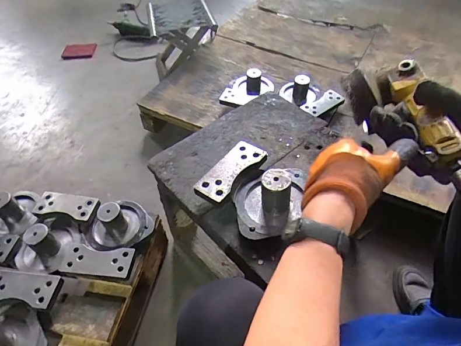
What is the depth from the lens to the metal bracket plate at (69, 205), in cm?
78.7
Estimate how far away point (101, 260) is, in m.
0.684
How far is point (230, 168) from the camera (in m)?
0.599
